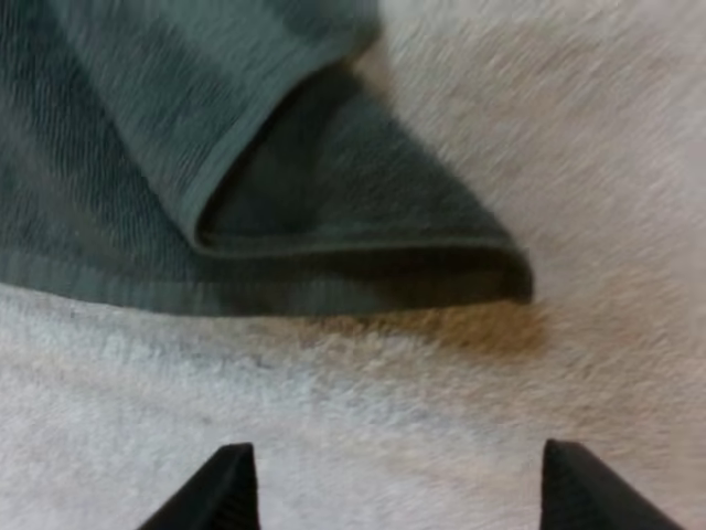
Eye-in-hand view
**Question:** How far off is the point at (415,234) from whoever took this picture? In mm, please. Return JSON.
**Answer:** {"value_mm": 256}

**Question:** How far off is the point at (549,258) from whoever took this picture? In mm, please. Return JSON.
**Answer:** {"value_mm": 266}

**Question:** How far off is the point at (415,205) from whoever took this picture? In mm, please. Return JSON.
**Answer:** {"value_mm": 256}

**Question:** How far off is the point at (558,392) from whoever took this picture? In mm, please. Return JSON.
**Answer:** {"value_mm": 282}

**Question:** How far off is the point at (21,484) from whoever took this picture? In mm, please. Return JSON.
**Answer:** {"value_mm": 285}

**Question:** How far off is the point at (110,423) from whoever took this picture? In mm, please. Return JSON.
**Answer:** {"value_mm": 282}

